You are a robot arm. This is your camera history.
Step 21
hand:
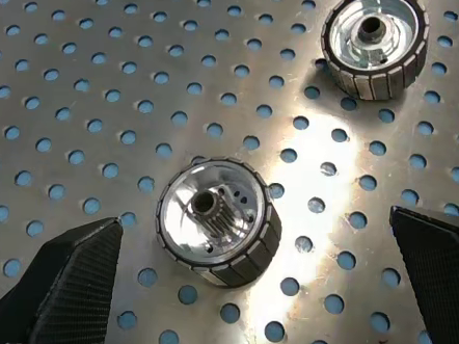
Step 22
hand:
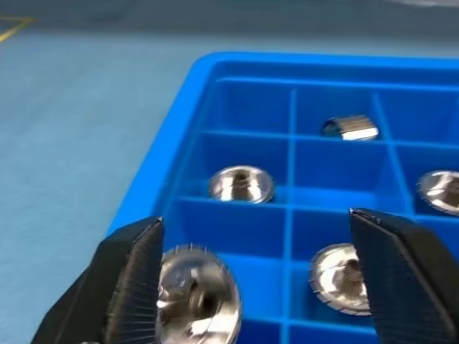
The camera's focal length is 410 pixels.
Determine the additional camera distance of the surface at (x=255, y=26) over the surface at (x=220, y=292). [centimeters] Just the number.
30.5
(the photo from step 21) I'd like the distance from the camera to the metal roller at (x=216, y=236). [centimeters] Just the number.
14.4
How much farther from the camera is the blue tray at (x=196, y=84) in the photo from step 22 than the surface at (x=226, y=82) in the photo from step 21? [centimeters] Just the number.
4.0
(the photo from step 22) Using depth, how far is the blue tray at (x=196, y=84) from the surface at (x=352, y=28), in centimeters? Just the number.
27.9
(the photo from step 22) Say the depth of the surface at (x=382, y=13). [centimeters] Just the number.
47.5
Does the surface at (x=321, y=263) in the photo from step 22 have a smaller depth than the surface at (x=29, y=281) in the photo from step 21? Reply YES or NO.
NO
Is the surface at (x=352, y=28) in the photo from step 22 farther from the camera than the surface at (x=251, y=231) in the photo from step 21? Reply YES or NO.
YES
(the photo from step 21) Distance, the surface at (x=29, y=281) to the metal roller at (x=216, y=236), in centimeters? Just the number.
8.0
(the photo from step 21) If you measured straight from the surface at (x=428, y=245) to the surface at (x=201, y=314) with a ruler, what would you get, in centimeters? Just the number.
8.7
